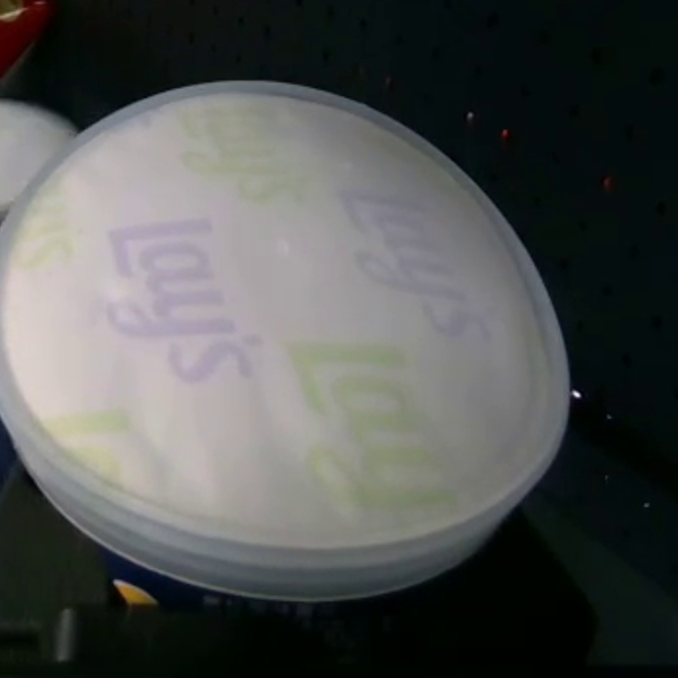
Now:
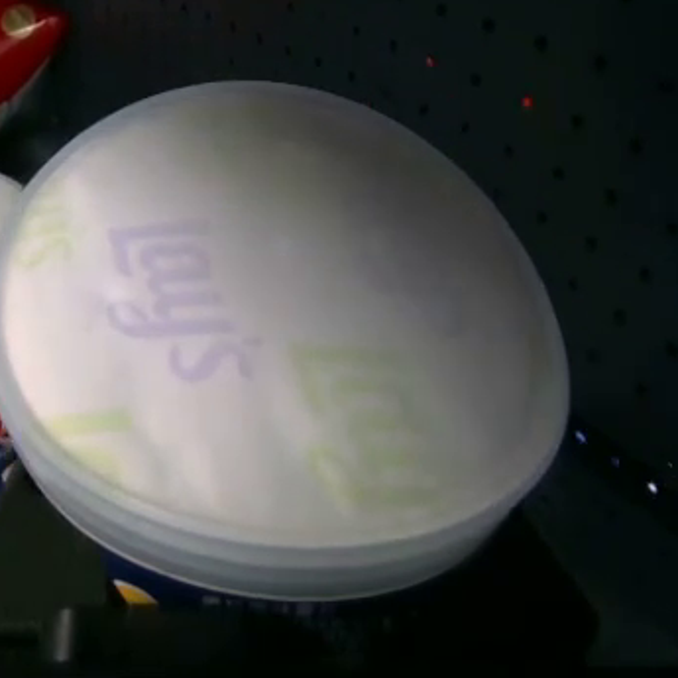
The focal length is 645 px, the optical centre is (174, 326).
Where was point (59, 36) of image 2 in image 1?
[47, 21]
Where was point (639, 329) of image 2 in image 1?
[579, 273]
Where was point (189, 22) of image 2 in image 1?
[174, 4]
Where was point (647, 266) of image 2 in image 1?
[585, 215]
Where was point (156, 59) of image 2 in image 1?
[141, 41]
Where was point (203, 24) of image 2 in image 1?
[187, 6]
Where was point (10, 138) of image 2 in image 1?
out of view
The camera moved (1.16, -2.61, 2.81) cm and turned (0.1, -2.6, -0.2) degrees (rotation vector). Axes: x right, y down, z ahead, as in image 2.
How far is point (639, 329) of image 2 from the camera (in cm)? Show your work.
In image 1: (579, 273)
Lens distortion: too large to triangulate
Estimated depth ~ 27.7 cm
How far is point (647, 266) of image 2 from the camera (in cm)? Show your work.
In image 1: (585, 215)
Lens distortion: too large to triangulate
Estimated depth ~ 26.5 cm
